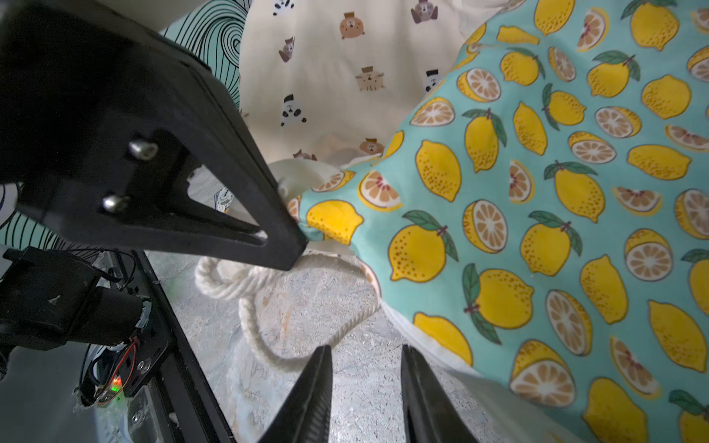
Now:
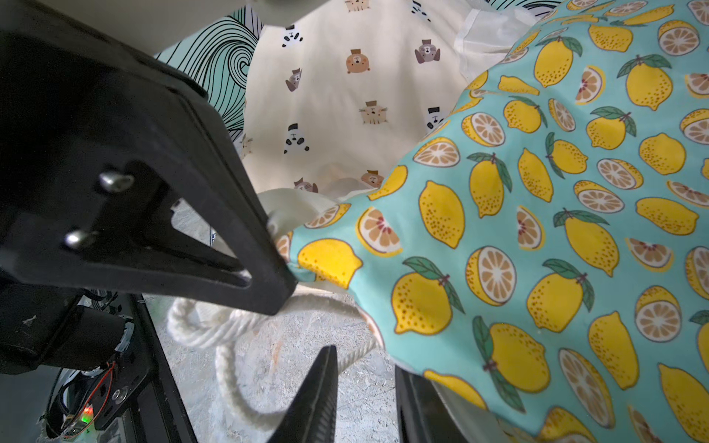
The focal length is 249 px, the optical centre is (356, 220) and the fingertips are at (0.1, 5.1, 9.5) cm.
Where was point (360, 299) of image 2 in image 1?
[360, 252]
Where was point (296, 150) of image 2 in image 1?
[293, 122]
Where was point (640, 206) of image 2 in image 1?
[632, 154]
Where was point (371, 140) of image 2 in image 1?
[369, 108]
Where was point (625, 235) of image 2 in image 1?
[612, 184]
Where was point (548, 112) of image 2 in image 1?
[547, 61]
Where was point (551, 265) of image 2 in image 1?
[535, 216]
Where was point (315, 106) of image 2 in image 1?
[310, 76]
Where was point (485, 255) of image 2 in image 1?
[479, 208]
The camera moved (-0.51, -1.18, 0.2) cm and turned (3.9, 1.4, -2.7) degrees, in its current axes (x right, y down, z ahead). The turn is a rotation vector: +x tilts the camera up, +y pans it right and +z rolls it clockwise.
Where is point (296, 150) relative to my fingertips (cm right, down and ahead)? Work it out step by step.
Same point in image 1: (293, 122)
Lens distortion: small, but non-square pixels can throw off triangulation
Depth by eye ≈ 27.7 cm
Right of the camera ≈ -6.6 cm
Down from the camera ≈ -7.3 cm
From the fingertips = (right, down, depth) − fingertips = (-6.6, -7.3, 27.7) − (0.1, 5.1, 9.5) = (-6.7, -12.4, 18.2) cm
Would closing now pinch that exact spot? no
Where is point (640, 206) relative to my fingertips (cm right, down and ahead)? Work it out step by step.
Same point in image 1: (632, 154)
Lens distortion: small, but non-square pixels can throw off triangulation
Depth by eye ≈ 13.0 cm
Right of the camera = (x − centre x) × depth ÷ focal length = (640 − 356) × 13.0 ÷ 249 = 14.8 cm
Down from the camera = (y − centre y) × depth ÷ focal length = (206 − 220) × 13.0 ÷ 249 = -0.7 cm
From the fingertips = (right, down, depth) − fingertips = (14.8, -0.7, 13.0) − (0.1, 5.1, 9.5) = (14.7, -5.8, 3.5) cm
Would closing now pinch that exact spot? no
